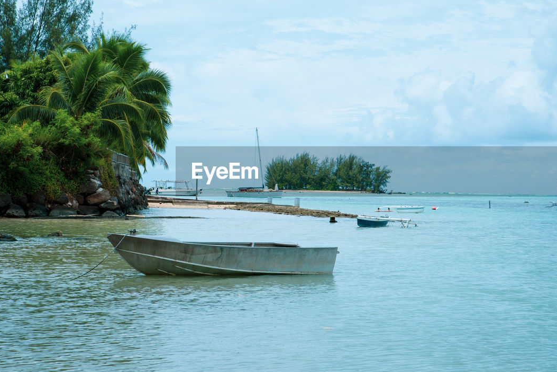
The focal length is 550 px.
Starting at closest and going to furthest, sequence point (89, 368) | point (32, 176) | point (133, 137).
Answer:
point (89, 368), point (32, 176), point (133, 137)

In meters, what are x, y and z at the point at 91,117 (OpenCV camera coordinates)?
(-9.06, -3.29, 26.32)

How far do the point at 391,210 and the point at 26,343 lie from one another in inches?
1744

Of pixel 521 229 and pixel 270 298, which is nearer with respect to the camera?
pixel 270 298

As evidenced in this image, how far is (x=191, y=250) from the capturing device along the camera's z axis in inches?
424

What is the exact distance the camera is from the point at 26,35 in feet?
122

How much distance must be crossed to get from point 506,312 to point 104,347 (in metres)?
6.71

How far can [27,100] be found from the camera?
28.1 meters

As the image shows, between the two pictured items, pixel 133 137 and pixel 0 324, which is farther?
pixel 133 137

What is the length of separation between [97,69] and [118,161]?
615cm

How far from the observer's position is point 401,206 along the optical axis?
49222mm

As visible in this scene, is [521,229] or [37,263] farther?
[521,229]

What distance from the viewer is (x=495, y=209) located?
229 feet

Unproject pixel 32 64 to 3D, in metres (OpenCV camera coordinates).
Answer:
(-13.18, -6.48, 29.07)

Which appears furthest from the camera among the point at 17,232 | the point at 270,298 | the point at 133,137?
the point at 133,137

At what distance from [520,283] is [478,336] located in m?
5.91

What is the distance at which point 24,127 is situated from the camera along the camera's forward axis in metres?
25.6

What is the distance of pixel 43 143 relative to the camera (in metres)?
26.1

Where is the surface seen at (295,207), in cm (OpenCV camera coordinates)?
(149, 188, 4829)

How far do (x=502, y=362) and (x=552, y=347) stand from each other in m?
1.28

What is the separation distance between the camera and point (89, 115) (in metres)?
26.3

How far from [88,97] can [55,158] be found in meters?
3.51

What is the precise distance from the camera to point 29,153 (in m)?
24.1
